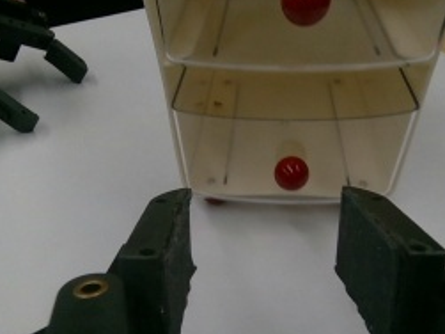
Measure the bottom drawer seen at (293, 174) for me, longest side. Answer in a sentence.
I make the bottom drawer seen at (293, 174) about 12.4 cm.

